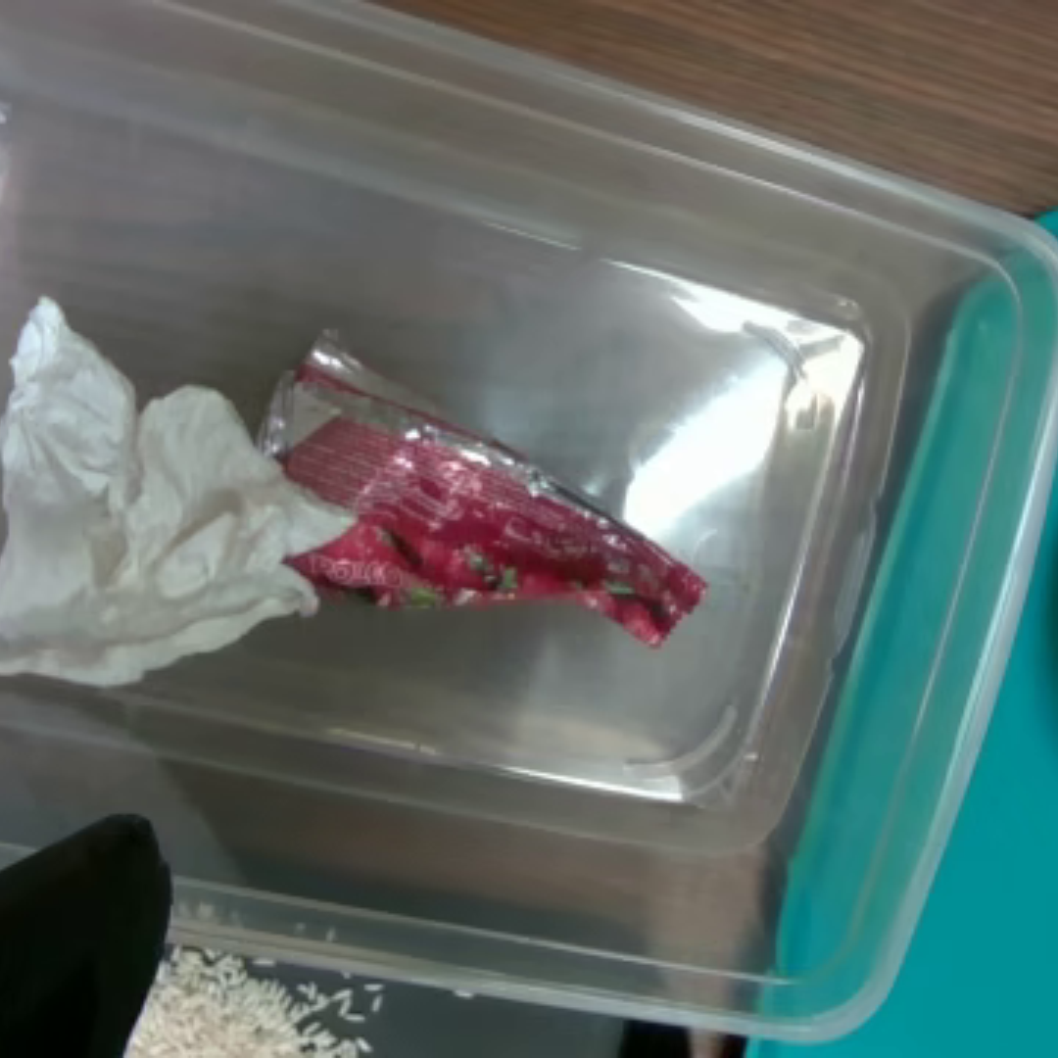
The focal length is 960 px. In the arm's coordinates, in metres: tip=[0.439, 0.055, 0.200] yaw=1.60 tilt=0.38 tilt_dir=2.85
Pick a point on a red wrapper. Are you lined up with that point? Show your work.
Red wrapper: pixel (477, 533)
Going straight down, the gripper lands at: (543, 596)
Error right in the image ≈ -0.017 m
Error up in the image ≈ 0.018 m
Image right, in the arm's axes = (cos(yaw), sin(yaw)) = (cos(1.60), sin(1.60)) = (-0.029, 1.000)
Image up, in the arm's axes = (-sin(yaw), cos(yaw)) = (-1.000, -0.029)
Move = error right × image right + error up × image up = -0.017 × (-0.029, 1.000) + 0.018 × (-1.000, -0.029) = (-0.018, -0.018) m
New position = tip + move = (0.439, 0.055) + (-0.018, -0.018) = (0.421, 0.037) m
Distance to move = √((-0.018)² + (-0.018)²) = 0.025 m
Lined up (within 0.02 m)? 0.025 ≥ 0.02, so no
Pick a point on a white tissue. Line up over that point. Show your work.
White tissue: pixel (163, 518)
Going straight down, the gripper lands at: (543, 596)
Error right in the image ≈ -0.096 m
Error up in the image ≈ 0.023 m
Image right, in the arm's axes = (cos(yaw), sin(yaw)) = (cos(1.60), sin(1.60)) = (-0.029, 1.000)
Image up, in the arm's axes = (-sin(yaw), cos(yaw)) = (-1.000, -0.029)
Move = error right × image right + error up × image up = -0.096 × (-0.029, 1.000) + 0.023 × (-1.000, -0.029) = (-0.020, -0.097) m
New position = tip + move = (0.439, 0.055) + (-0.020, -0.097) = (0.419, -0.042) m
Distance to move = √((-0.020)² + (-0.097)²) = 0.099 m
Lined up to begin with (within 0.02 m)? 0.099 ≥ 0.02, so no
